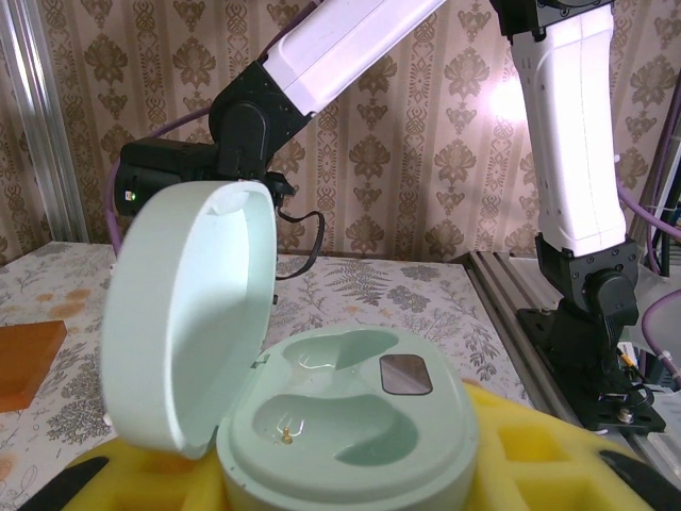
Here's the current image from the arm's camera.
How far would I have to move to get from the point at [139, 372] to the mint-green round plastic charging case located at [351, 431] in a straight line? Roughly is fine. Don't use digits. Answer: Thirty-one millimetres
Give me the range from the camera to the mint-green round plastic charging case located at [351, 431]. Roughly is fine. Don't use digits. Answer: Sixty-one millimetres
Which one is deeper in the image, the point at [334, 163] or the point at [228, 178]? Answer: The point at [334, 163]
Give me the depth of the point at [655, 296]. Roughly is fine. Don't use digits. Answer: Five hundred ninety-one millimetres
